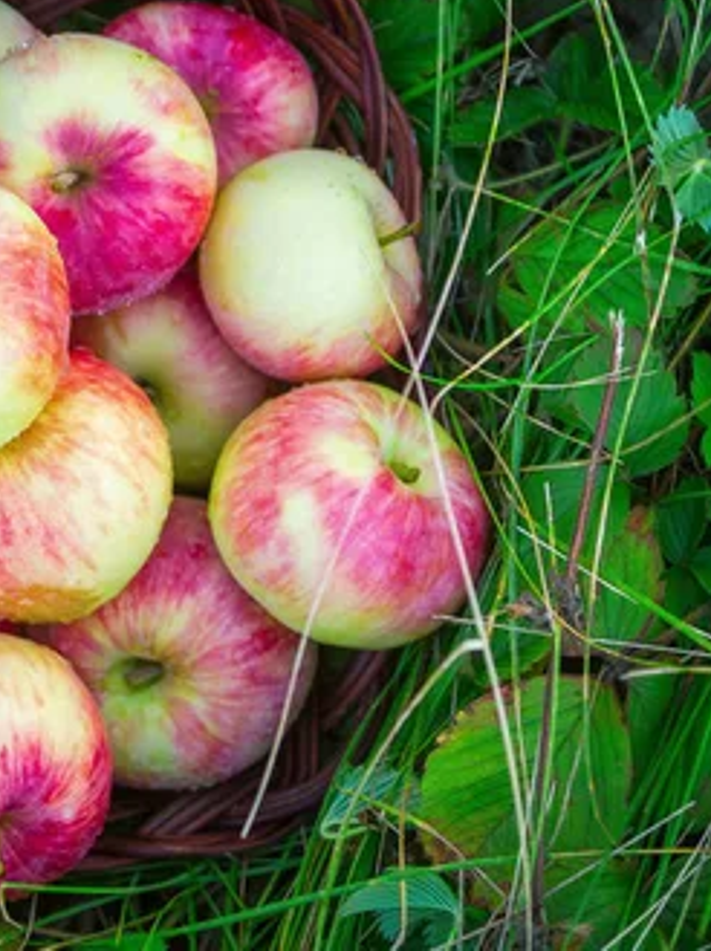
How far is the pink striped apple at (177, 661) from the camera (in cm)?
70.4
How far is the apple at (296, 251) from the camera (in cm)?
70.2
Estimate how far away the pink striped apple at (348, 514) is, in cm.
67.9
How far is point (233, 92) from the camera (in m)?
0.729
